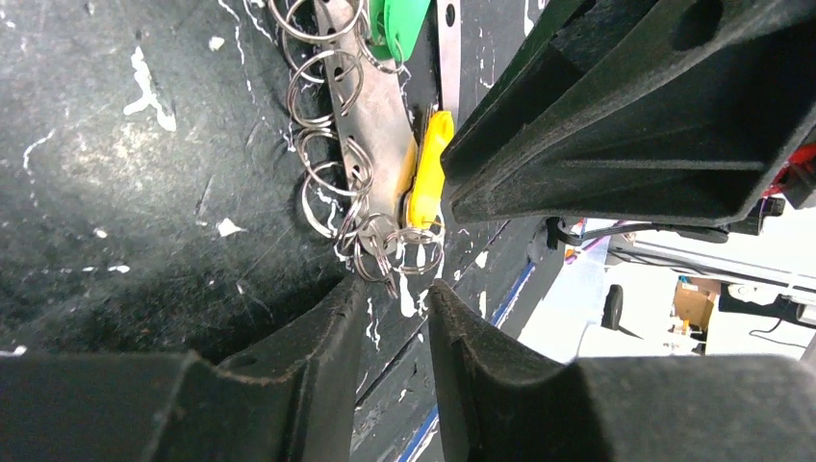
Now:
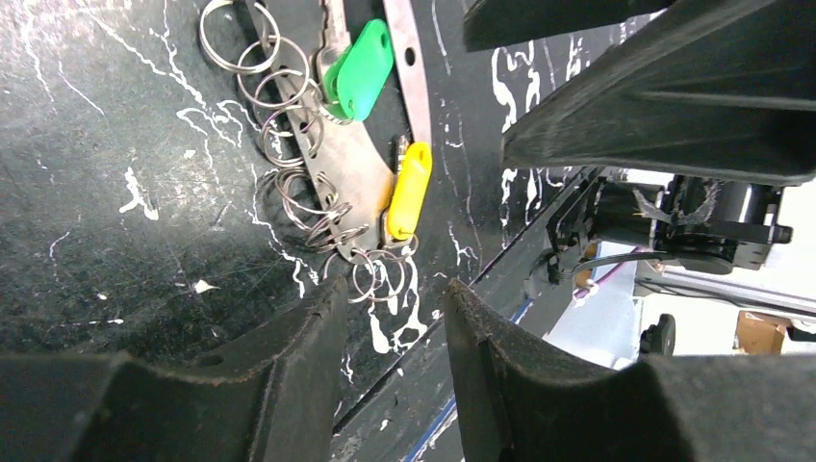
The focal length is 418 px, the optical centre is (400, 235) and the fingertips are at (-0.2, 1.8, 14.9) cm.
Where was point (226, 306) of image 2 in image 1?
[254, 255]
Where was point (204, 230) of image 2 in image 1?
[232, 153]
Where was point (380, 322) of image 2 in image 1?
[408, 282]
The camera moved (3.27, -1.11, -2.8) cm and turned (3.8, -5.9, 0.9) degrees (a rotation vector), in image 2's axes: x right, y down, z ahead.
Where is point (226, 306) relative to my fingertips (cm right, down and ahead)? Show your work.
In image 1: (254, 255)
Lens distortion: small
With the camera's turn undone = (254, 255) rotated by (-3.8, 5.9, -0.9) degrees = (301, 284)
Shift in x = 301 - 226 = 75 px
Pixels from centre = 301 - 400 = -99 px
Depth = (focal length * move right - pixels from centre * move ahead) / shift = (418 * 3.27 - (-99) * (-2.8)) / 75 = (1366.86 - 277.2) / 75 = 1089.66 / 75 = 14.5 cm
Right of the camera = (x - centre x) * depth / focal length = (226 - 400) * 14.5 / 418 = -6.0 cm
Down from the camera = (y - centre y) * depth / focal length = (306 - 235) * 14.5 / 418 = 2.5 cm
From the fingertips = (right, down, depth) - fingertips = (-6.0, 2.5, 14.5) - (-0.2, 1.8, 14.9) = (-5.8, 0.7, -0.4) cm
Would closing now pinch that exact spot? no
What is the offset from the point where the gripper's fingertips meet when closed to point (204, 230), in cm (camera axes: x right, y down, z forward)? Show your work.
In image 1: (232, 153)
Lens distortion: small
With the camera's turn undone = (232, 153) rotated by (-3.8, 5.9, -0.9) degrees = (281, 186)
Shift in x = 281 - 204 = 77 px
Pixels from centre = 281 - 400 = -119 px
Depth = (focal length * move right - pixels from centre * move ahead) / shift = (418 * 3.27 - (-119) * (-2.8)) / 77 = (1366.86 - 333.2) / 77 = 1033.66 / 77 = 13.4 cm
Right of the camera = (x - centre x) * depth / focal length = (204 - 400) * 13.4 / 418 = -6.3 cm
Down from the camera = (y - centre y) * depth / focal length = (230 - 235) * 13.4 / 418 = -0.2 cm
From the fingertips = (right, down, depth) - fingertips = (-6.3, -0.2, 13.4) - (-0.2, 1.8, 14.9) = (-6.1, -2.0, -1.5) cm
Would closing now pinch that exact spot? no
